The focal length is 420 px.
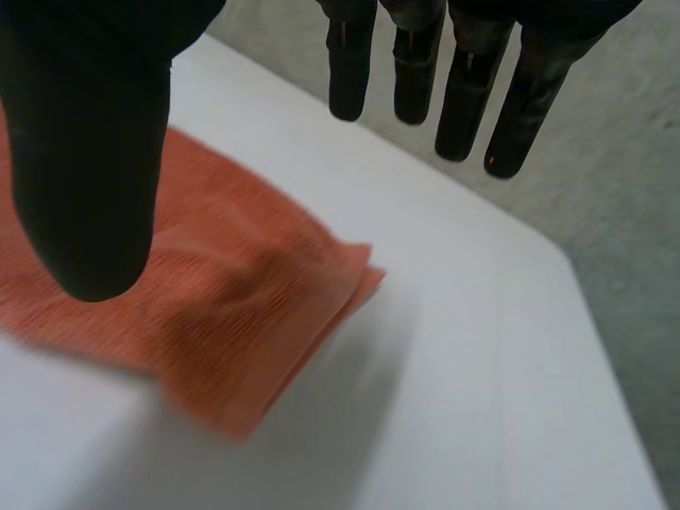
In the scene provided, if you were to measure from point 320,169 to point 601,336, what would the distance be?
0.533 metres

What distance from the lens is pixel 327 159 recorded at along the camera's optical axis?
0.416 m

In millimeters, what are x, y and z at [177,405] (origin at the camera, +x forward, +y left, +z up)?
(162, 62, -60)

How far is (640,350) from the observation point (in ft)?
2.053

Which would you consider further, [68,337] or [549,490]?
[549,490]

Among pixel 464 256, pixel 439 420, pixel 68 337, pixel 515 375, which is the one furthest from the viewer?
pixel 464 256

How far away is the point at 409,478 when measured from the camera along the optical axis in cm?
20.2

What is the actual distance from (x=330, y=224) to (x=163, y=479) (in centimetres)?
21.9

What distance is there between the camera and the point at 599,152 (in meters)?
0.550

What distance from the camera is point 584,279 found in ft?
2.024

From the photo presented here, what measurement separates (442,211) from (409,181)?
0.056 m

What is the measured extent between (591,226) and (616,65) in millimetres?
210

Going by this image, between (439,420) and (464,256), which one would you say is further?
(464,256)

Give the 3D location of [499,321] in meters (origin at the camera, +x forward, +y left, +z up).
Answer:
(0.375, -0.147, -0.063)

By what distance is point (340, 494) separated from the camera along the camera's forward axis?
17.6 cm

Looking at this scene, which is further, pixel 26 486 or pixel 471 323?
pixel 471 323

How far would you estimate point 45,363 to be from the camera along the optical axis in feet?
0.484

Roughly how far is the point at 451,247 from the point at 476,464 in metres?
0.240

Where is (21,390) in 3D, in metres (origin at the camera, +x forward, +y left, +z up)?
(0.138, 0.105, -0.046)

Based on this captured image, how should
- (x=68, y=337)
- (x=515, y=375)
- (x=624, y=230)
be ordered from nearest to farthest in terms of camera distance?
(x=68, y=337), (x=515, y=375), (x=624, y=230)

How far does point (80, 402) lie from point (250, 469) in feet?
0.220

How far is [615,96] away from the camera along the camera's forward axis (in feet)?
1.707

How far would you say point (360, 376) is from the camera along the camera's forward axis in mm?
230
